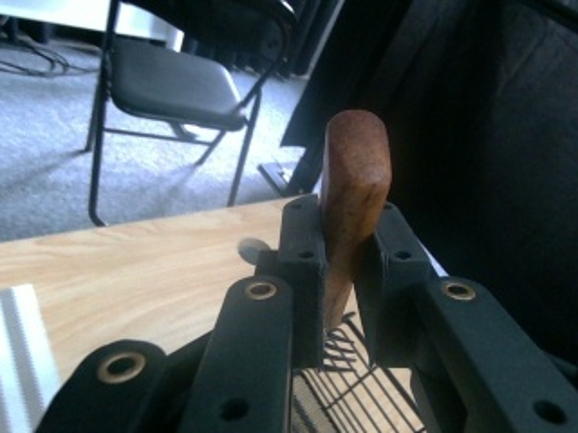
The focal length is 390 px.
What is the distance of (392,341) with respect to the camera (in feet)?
0.27

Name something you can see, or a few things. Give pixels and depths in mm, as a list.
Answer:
- handle (351, 197): 78 mm

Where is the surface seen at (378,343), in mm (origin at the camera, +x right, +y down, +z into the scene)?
(19, 27, 81)

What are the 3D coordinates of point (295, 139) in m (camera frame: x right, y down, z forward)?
(0.026, -0.313, 1.602)

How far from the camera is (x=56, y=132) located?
1.43 metres

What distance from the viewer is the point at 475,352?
0.06m

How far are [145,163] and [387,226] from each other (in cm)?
153.3

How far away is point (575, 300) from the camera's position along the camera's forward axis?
1.13 meters

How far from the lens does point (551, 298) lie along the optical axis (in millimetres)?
1174

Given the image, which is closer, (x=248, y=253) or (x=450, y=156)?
(x=248, y=253)

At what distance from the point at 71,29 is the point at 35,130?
767 millimetres

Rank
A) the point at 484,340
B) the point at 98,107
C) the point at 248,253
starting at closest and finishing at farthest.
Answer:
the point at 484,340, the point at 248,253, the point at 98,107

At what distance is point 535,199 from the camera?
1.20m

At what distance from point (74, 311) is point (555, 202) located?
4.204 ft

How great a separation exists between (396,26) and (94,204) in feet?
3.77

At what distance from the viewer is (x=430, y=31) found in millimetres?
1409

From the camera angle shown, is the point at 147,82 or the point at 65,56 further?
the point at 65,56

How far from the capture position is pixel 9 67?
160.0 cm
